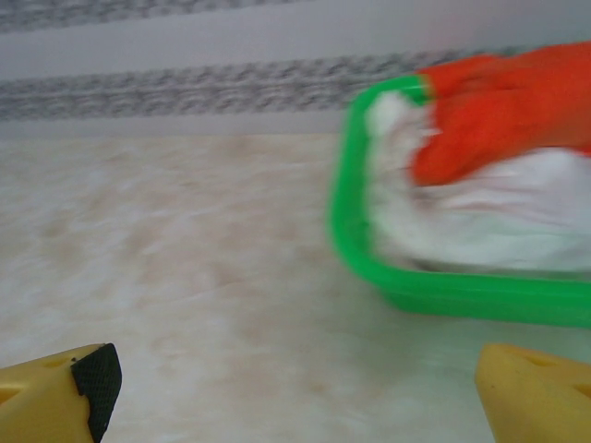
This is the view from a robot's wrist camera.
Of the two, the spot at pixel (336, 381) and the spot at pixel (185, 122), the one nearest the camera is the spot at pixel (336, 381).
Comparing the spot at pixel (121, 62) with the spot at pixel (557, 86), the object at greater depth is the spot at pixel (121, 62).
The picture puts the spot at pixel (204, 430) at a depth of 27.2 centimetres.
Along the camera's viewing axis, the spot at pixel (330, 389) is 27.9 centimetres out.
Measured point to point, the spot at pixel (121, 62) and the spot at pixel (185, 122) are 11.2 centimetres apart.
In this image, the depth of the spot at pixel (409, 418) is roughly 25.7 centimetres.
